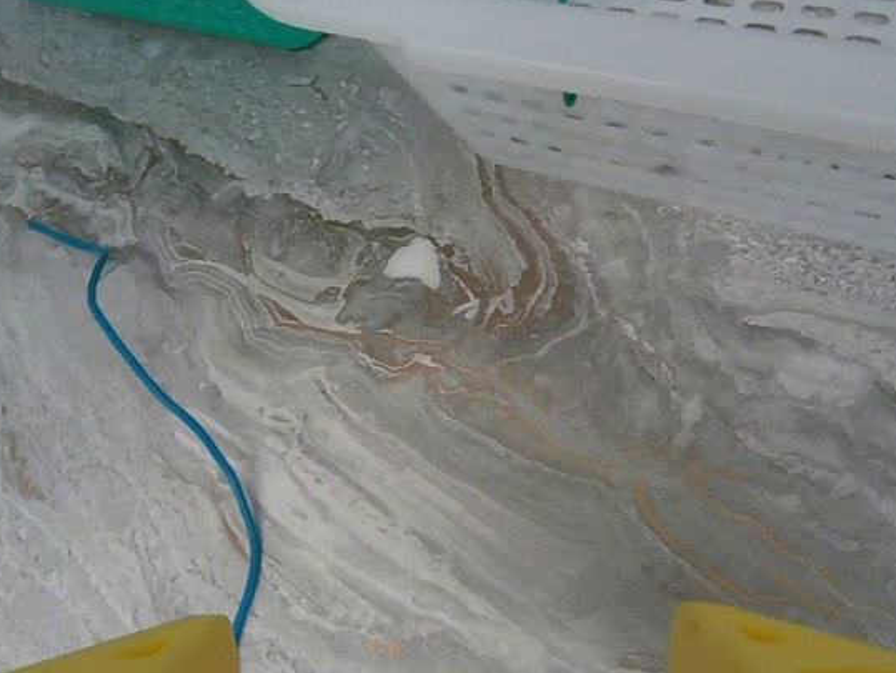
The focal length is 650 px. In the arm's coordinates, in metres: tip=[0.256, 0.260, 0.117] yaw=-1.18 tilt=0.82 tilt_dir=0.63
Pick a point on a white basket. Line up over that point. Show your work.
White basket: at (798, 110)
Where the gripper would land: (539, 634)
Offset right in the image ≈ 0.060 m
Offset up in the image ≈ 0.077 m
Image right, in the arm's axes = (cos(yaw), sin(yaw)) = (cos(-1.18), sin(-1.18)) = (0.381, -0.925)
Image up, in the arm's axes = (-sin(yaw), cos(yaw)) = (0.925, 0.381)
Move = offset right × image right + offset up × image up = 0.060 × (0.381, -0.925) + 0.077 × (0.925, 0.381) = (0.094, -0.026) m
Goal = tip + move = (0.256, 0.260) + (0.094, -0.026) = (0.350, 0.234) m
Length of the move = √(0.094² + (-0.026)²) = 0.098 m
Lined up to begin with (within 0.02 m)? 0.098 ≥ 0.02, so no
